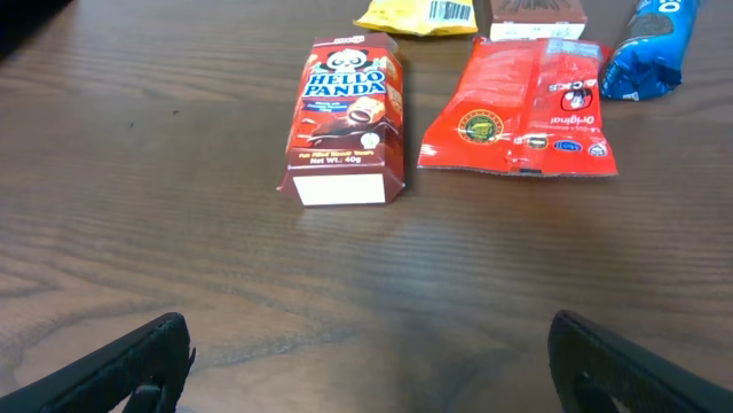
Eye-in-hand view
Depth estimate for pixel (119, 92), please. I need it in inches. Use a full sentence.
Pixel (119, 92) lies at roughly 13.4 inches from the camera.
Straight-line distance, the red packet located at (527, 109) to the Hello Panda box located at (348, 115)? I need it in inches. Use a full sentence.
The distance of the red packet located at (527, 109) from the Hello Panda box located at (348, 115) is about 4.5 inches.
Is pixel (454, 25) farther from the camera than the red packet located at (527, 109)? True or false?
True.
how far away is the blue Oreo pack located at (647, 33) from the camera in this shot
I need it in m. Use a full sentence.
Along the camera's viewing axis, the blue Oreo pack located at (647, 33) is 0.260 meters out.
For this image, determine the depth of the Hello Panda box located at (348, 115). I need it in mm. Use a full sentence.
Seen from the camera, the Hello Panda box located at (348, 115) lies at a depth of 232 millimeters.
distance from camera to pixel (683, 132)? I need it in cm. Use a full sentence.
Seen from the camera, pixel (683, 132) lies at a depth of 26.0 centimeters.
